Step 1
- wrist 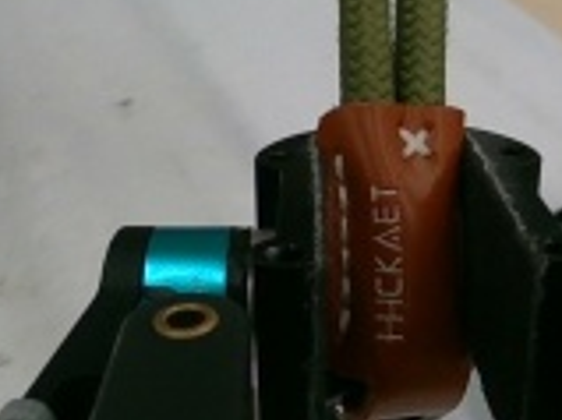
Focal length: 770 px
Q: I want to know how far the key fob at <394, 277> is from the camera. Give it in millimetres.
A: 86 mm
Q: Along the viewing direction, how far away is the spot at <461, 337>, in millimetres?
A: 89 mm
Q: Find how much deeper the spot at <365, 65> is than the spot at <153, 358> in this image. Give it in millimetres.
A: 30 mm
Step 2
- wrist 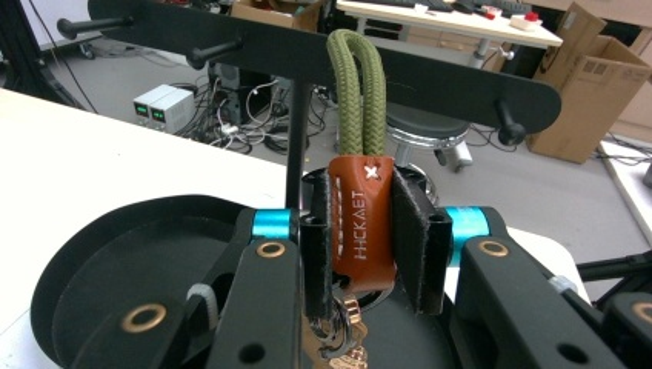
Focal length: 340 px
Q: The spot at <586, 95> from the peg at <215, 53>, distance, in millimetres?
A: 2033 mm
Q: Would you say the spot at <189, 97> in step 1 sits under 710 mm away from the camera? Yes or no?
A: yes
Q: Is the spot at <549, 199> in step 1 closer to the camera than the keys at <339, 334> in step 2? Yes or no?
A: no
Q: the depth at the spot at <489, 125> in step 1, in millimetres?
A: 386 mm
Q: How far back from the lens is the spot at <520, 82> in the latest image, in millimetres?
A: 148 mm
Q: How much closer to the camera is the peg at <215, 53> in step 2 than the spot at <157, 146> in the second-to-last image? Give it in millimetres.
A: 209 mm
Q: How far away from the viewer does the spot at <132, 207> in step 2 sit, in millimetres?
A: 277 mm
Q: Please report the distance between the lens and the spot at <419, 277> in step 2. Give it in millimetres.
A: 77 mm
